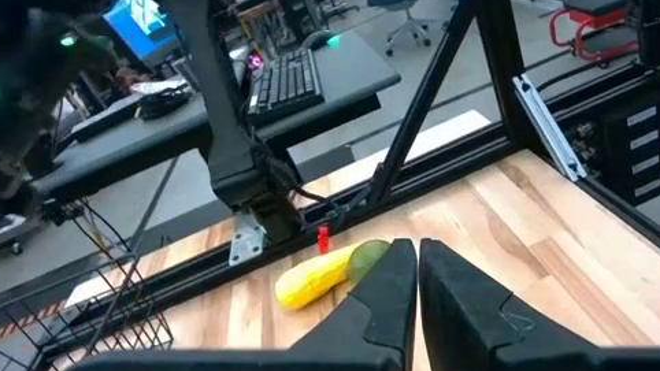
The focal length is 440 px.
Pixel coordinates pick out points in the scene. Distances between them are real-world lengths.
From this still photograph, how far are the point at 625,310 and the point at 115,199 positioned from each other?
13.243 feet

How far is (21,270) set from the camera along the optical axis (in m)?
3.32

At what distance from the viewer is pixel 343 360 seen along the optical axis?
0.04m

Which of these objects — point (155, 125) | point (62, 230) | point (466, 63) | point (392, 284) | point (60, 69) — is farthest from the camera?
point (62, 230)

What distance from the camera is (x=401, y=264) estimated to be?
88 mm

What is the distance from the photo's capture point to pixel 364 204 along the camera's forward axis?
61.8 centimetres

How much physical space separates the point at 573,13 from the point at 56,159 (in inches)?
105.86

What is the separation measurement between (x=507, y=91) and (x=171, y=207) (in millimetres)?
3001

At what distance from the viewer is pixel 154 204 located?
3373 mm

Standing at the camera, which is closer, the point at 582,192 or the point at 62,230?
the point at 582,192

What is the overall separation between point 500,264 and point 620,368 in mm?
449

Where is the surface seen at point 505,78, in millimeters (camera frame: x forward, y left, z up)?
(550, -227, 138)

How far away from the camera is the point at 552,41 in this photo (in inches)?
112.41

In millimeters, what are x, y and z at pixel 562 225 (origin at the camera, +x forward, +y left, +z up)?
(455, -251, -43)

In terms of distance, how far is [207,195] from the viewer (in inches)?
124.36

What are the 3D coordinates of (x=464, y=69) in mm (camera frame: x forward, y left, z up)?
(3157, -992, 854)

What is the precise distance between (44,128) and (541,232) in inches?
18.03

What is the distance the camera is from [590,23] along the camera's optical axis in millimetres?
2350

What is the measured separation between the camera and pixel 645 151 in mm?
602

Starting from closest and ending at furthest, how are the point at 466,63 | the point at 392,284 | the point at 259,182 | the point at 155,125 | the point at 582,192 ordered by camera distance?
the point at 392,284
the point at 582,192
the point at 259,182
the point at 155,125
the point at 466,63

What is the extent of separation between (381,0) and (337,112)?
321.3 cm

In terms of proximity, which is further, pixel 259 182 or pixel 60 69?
pixel 259 182

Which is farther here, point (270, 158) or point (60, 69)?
point (270, 158)
